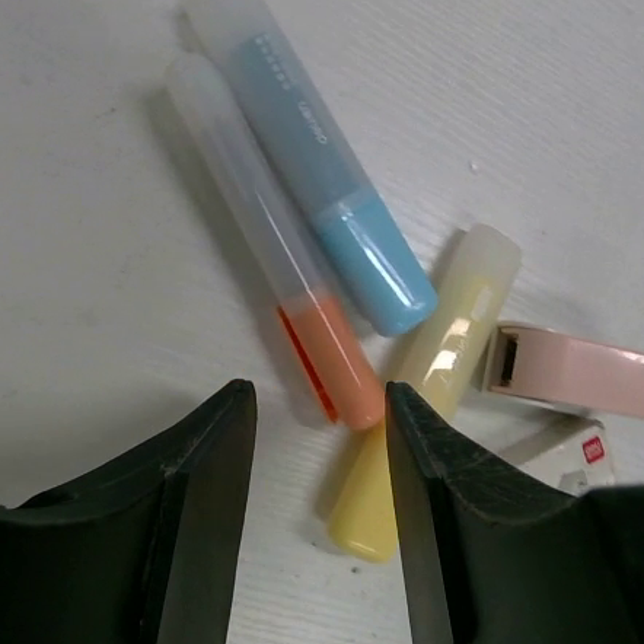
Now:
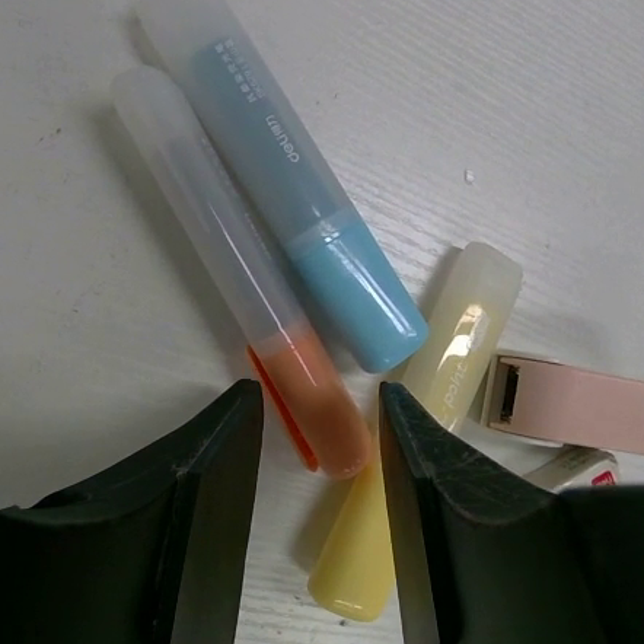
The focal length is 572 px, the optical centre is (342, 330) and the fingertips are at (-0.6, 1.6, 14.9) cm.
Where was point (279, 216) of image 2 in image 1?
[306, 192]
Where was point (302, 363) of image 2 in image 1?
[326, 322]
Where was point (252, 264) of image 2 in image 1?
[284, 231]
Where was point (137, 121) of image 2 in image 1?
[187, 102]
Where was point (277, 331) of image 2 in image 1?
[305, 292]
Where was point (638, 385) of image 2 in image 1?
[626, 354]
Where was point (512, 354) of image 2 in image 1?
[512, 324]
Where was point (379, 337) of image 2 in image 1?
[394, 305]
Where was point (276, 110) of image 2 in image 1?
[307, 97]
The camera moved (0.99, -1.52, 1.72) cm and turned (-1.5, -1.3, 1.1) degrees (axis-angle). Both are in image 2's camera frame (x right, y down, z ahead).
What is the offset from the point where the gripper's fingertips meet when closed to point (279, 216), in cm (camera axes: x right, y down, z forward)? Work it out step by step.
Match in image 1: (306, 192)
Lens distortion: small
Corrected for the turn = (306, 192) rotated by (1.5, 1.3, -1.1) degrees = (316, 177)
Parallax in y = 177 − 216 = -39 px
Pixels from centre = 177 − 330 = -153 px
Depth = (focal length × move down − pixels from centre × move ahead) / parallax = (572 × (-1.52) − (-153) × 1.72) / (-39) = (-869.44 − (-263.16)) / (-39) = -606.28 / (-39) = 15.5 cm
Right of the camera = (x − centre x) × depth / focal length = (279 − 342) × 15.5 / 572 = -1.7 cm
Down from the camera = (y − centre y) × depth / focal length = (216 − 330) × 15.5 / 572 = -3.1 cm
Offset = (right, down, depth) − fingertips = (-1.7, -3.1, 15.5) − (-0.6, 1.6, 14.9) = (-1.1, -4.7, 0.6) cm
Between the fingers? no
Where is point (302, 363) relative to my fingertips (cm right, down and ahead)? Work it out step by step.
Match in image 1: (326, 322)
Lens distortion: small
Corrected for the turn = (326, 322) rotated by (1.5, 1.3, -1.1) degrees = (339, 307)
Parallax in y = 307 − 363 = -56 px
Pixels from centre = 307 − 330 = -23 px
Depth = (focal length × move down − pixels from centre × move ahead) / parallax = (572 × (-1.52) − (-23) × 1.72) / (-56) = (-869.44 − (-39.56)) / (-56) = -829.88 / (-56) = 14.8 cm
Right of the camera = (x − centre x) × depth / focal length = (302 − 342) × 14.8 / 572 = -1.0 cm
Down from the camera = (y − centre y) × depth / focal length = (363 − 330) × 14.8 / 572 = 0.9 cm
Offset = (right, down, depth) − fingertips = (-1.0, 0.9, 14.8) − (-0.6, 1.6, 14.9) = (-0.4, -0.7, -0.1) cm
Between the fingers? yes
